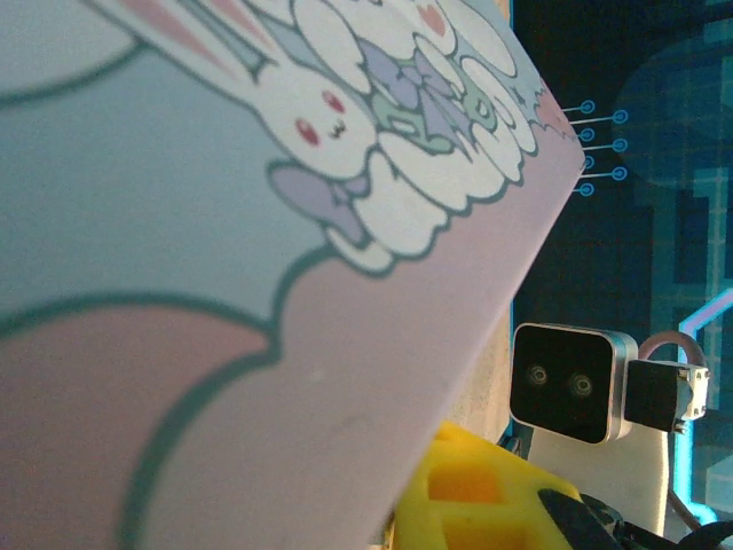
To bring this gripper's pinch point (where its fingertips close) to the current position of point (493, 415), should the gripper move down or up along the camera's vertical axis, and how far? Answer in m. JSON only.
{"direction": "down", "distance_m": 0.136}

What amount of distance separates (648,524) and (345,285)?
0.175 metres

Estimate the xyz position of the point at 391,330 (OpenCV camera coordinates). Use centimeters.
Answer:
(0.3, 0.8, 6.2)

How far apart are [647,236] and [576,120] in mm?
182

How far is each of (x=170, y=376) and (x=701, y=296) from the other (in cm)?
67.0

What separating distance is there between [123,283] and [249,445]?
20 mm

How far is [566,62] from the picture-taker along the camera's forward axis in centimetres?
60.9

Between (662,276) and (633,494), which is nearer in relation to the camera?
(633,494)

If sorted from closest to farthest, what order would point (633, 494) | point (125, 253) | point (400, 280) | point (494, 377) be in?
point (125, 253) < point (400, 280) < point (633, 494) < point (494, 377)

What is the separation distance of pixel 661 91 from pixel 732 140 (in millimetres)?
101

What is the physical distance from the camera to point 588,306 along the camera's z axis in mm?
616

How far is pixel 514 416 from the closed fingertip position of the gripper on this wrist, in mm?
111

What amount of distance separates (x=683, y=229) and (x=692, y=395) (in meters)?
0.487

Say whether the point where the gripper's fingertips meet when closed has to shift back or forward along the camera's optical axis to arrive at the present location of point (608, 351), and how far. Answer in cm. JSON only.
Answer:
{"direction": "forward", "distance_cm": 6.9}

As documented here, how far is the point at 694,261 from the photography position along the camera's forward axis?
1.808 feet

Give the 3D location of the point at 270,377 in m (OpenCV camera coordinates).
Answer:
(-0.010, 0.011, 0.049)

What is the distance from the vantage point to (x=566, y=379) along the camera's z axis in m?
0.172

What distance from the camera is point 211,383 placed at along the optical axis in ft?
0.146

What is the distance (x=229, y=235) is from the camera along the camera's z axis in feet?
0.168

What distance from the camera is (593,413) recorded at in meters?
0.164

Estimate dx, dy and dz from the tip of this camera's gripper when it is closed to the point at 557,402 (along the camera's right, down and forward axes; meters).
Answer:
(0.073, 0.016, 0.080)

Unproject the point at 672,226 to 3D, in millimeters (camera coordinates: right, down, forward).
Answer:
(389, -61, 560)

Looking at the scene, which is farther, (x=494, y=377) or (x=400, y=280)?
(x=494, y=377)

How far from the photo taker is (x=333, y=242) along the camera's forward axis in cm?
6.1

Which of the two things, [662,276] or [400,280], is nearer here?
[400,280]

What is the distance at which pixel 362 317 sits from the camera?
0.196 feet

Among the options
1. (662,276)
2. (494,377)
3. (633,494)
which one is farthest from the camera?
(662,276)
